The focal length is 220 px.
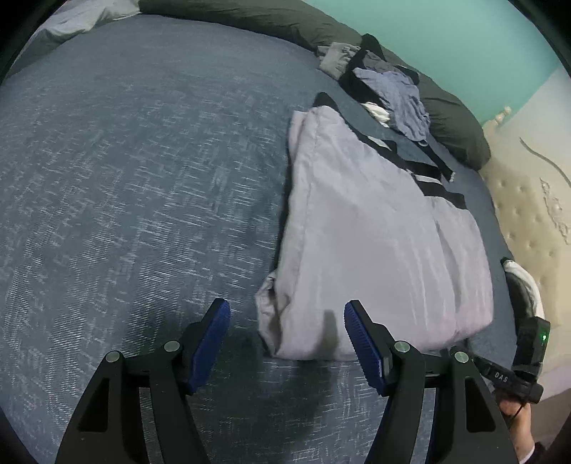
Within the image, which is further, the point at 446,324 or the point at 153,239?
the point at 446,324

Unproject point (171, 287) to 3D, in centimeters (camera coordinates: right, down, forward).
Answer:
(-7.6, 2.8, 12.7)

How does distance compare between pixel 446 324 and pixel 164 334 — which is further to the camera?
pixel 446 324

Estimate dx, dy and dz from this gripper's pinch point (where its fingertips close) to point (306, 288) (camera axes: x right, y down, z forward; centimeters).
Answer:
(1.1, -0.6, 1.1)

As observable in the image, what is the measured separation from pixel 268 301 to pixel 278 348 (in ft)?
0.114

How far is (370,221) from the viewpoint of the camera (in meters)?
0.183

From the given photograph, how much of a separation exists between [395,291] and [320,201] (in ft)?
0.339

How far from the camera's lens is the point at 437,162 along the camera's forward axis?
57.9 cm

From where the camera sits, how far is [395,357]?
0.225ft

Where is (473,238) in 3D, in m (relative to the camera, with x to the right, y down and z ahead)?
(0.388, -0.013, 0.344)

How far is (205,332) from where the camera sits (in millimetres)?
80

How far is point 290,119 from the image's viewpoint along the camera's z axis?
274 mm

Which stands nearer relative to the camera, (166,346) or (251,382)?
(166,346)

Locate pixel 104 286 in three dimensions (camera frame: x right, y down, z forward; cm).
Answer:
(-11.9, 2.7, 10.4)

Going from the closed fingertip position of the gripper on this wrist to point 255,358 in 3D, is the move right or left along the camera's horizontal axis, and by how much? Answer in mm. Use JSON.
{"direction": "left", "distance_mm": 22}

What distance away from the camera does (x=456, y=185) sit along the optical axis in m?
0.628

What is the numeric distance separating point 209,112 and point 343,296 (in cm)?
23.8

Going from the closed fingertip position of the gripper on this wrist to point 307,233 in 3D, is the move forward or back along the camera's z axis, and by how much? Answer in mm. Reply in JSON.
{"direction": "forward", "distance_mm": 26}

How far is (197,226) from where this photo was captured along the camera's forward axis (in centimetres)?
15.2

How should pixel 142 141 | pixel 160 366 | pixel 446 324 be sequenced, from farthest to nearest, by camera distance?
pixel 446 324 → pixel 142 141 → pixel 160 366

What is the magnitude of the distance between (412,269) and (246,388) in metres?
0.179

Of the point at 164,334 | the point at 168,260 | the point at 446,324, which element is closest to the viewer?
the point at 164,334

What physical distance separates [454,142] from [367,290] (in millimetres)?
1086

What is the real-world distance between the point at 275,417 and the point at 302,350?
58mm

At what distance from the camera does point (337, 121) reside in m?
0.228

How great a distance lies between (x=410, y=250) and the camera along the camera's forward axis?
200 millimetres

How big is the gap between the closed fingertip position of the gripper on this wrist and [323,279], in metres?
0.034
